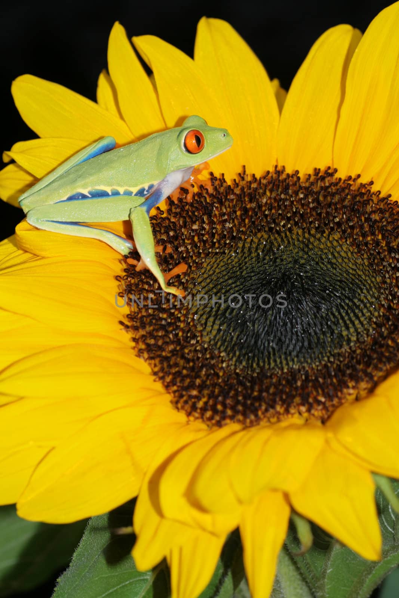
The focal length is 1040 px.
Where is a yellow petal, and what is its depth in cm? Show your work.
Pixel: (239, 93)
Endpoints: (212, 19), (267, 169)
Size in the image = sqrt((267 - 212)**2 + (169 - 19)**2) = 160 px
True size ~ 4.2 cm
Depth = focal length * true size / size in the image = 1040 * 4.2 / 160 = 27.3 cm
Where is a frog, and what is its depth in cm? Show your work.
Pixel: (122, 187)
Endpoints: (34, 226), (232, 138)
Size in the image = sqrt((232 - 34)**2 + (226 - 138)**2) = 217 px
True size ~ 5.2 cm
Depth = focal length * true size / size in the image = 1040 * 5.2 / 217 = 24.9 cm
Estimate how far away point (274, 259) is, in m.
0.263
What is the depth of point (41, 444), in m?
0.222
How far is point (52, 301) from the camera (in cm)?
23.7
